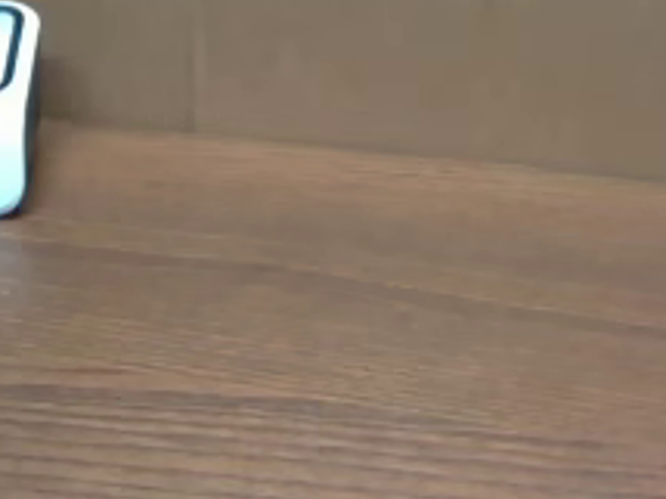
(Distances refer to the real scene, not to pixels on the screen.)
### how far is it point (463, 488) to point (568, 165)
About 295 mm

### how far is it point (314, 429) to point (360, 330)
About 75 mm

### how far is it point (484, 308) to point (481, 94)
About 172 mm

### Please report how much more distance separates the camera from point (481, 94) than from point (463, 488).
About 229 mm

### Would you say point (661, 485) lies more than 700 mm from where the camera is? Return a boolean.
False

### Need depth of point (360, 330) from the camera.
About 467 mm

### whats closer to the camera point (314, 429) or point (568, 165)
Point (314, 429)

